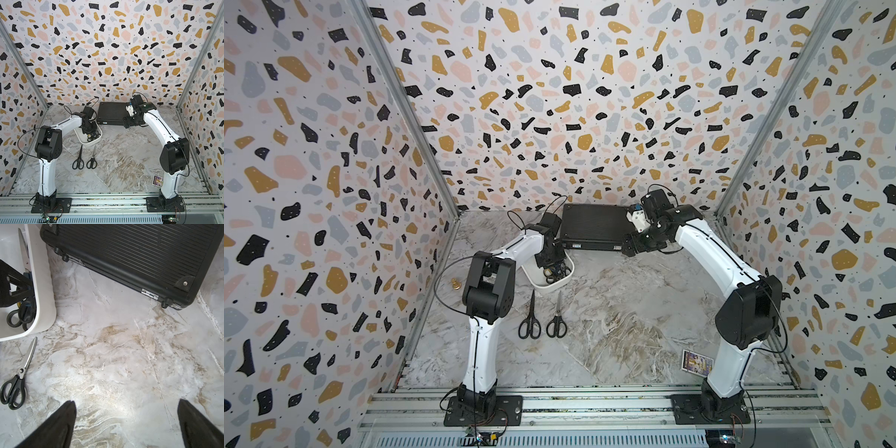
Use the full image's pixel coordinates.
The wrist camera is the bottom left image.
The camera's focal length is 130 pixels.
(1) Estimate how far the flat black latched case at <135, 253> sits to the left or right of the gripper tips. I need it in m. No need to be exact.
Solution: 0.01 right
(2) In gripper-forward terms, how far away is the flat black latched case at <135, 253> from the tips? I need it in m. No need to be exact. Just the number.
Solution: 0.18
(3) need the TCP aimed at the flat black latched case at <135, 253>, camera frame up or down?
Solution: up
